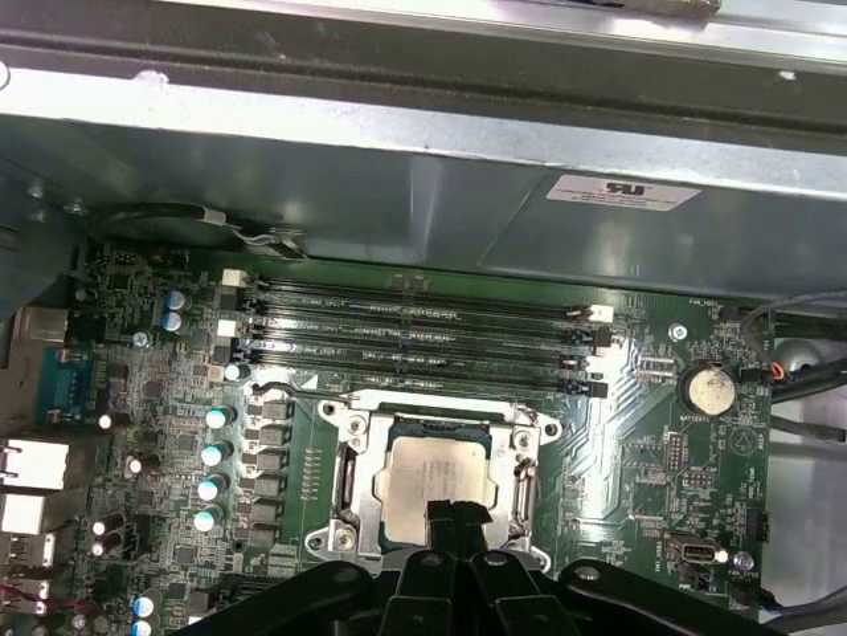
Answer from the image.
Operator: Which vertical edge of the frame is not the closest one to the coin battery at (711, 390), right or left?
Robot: Left
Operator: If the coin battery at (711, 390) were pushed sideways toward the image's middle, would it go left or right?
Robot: Left
